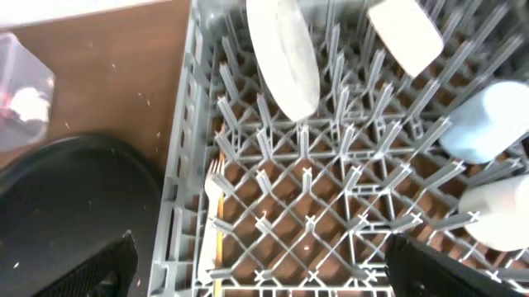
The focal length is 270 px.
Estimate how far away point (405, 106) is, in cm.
40.8
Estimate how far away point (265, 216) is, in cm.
37.6
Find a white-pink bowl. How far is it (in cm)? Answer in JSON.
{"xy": [502, 216], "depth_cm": 26.0}
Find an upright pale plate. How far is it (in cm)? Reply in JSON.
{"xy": [285, 53], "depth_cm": 28.3}
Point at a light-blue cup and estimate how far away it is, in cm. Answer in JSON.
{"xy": [488, 120], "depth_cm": 28.5}
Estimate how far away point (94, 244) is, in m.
0.397
